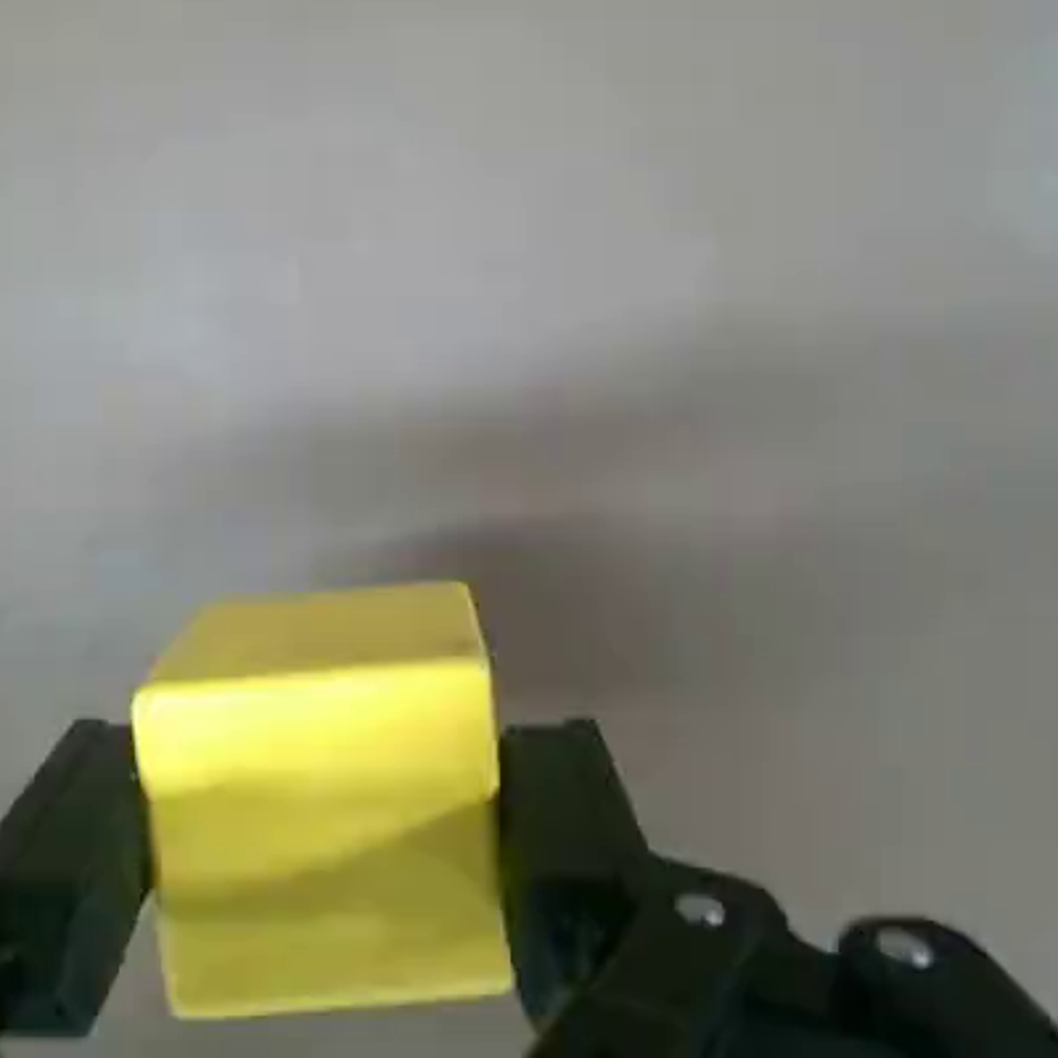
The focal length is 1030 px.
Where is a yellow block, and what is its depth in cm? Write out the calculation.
Location: (316, 728)
Opposite edges: (152, 816), (494, 786)
Size in the image = √((494 − 152)² + (816 − 786)²) = 343 px
Real size ≈ 4.2 cm
Distance = focal length × real size / size in the image = 1030 × 4.2 / 343 = 12.6 cm
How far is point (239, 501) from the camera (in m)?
0.306
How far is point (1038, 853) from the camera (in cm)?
31.1
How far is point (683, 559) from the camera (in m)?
0.305
